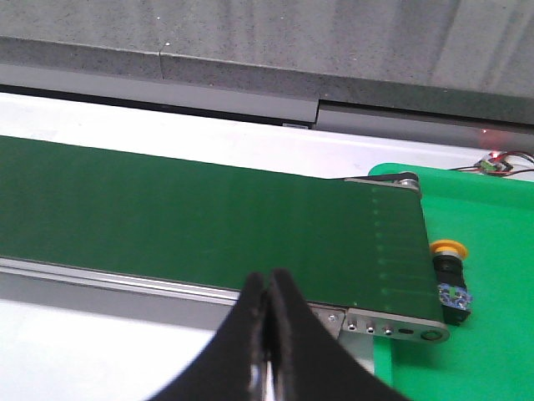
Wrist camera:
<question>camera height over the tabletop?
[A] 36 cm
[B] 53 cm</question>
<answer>A</answer>
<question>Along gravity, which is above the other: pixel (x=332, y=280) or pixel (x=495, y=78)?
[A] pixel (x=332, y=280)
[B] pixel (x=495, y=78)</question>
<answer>B</answer>
